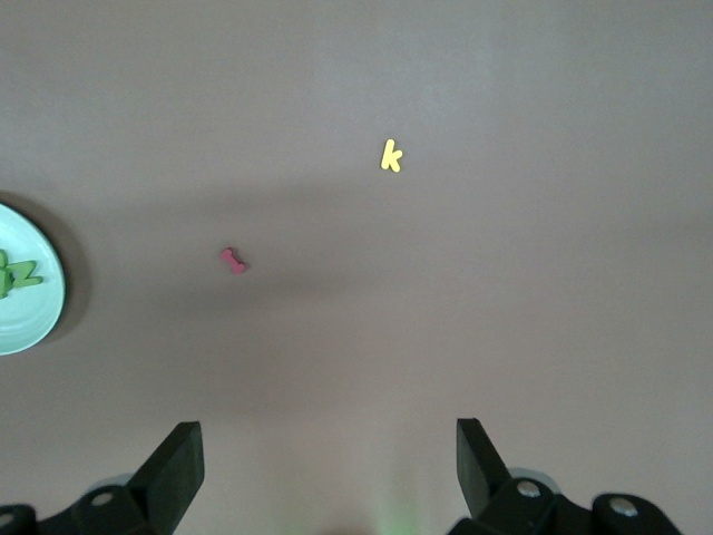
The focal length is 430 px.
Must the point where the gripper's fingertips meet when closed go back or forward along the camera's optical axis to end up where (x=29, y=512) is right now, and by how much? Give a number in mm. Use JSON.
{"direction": "back", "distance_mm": 64}

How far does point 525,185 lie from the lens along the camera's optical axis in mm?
516

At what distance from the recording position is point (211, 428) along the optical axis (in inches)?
23.58

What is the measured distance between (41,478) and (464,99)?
76.6 cm

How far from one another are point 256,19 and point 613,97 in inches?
16.05

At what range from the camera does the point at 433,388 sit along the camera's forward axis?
59.3 centimetres

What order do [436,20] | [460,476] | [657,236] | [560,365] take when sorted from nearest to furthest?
[460,476] → [436,20] → [657,236] → [560,365]

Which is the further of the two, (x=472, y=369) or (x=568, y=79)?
(x=472, y=369)

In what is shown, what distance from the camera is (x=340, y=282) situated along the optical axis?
543mm

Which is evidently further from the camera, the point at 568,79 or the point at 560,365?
the point at 560,365

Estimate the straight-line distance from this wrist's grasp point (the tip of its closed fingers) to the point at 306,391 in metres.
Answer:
0.44

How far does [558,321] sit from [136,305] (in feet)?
1.80

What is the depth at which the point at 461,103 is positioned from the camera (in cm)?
48.7

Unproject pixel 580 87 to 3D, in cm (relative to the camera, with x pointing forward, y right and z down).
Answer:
(48.6, 25.3, -20.7)

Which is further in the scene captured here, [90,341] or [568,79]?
[90,341]

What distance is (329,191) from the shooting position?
0.51 metres

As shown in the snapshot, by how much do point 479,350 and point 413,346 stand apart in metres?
0.09

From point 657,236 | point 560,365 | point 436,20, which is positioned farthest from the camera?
point 560,365

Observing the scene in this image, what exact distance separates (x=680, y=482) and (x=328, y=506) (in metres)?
0.54

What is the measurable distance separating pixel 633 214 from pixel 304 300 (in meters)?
0.42

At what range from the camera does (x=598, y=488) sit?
2.147 feet

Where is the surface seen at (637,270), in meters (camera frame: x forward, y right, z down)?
(0.553, 0.361, 0.001)

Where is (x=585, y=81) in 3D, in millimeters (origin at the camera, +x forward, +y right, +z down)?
(484, 257, -212)

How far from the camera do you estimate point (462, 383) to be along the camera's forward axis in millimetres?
592

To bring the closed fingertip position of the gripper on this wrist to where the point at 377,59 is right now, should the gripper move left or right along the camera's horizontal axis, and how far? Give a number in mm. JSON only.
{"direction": "right", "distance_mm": 31}

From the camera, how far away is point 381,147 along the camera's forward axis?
49.7 cm

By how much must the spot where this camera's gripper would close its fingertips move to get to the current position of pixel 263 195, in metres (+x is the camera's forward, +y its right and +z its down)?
(0.344, -0.102, -0.147)
